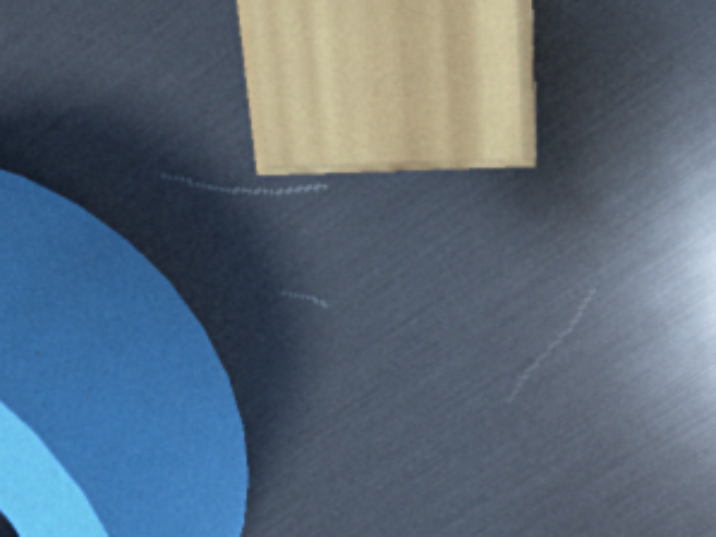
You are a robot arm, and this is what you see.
Check which of point (113, 41) and point (482, 140) is farther from the camera. Format: JSON
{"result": "point (113, 41)"}
Next: point (130, 475) or point (341, 449), which is closer to the camera? Format: JSON
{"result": "point (130, 475)"}
Report the point-to-point distance between point (341, 449) and point (130, 475). (Unit: millimeters) Format: JSON
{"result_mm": 45}
Straight-line distance, point (489, 423) to point (580, 284), in millimeters? Format: JSON
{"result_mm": 25}
